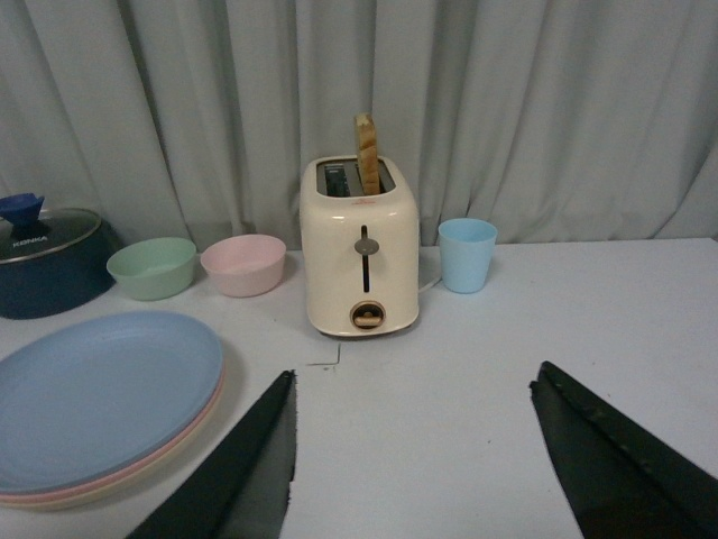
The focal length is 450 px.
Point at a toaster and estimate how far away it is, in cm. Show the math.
Pixel: (360, 238)
Edge pixels: (302, 248), (419, 243)
Size in the image = sqrt((419 - 302)**2 + (248 - 243)**2) = 117 px
True size ~ 12.6 cm
Distance = focal length * true size / size in the image = 450 * 12.6 / 117 = 48.5 cm
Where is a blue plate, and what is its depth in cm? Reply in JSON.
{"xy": [101, 392], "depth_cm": 46.0}
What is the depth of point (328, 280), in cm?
48.0
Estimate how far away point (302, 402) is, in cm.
44.4
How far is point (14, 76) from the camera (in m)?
0.56
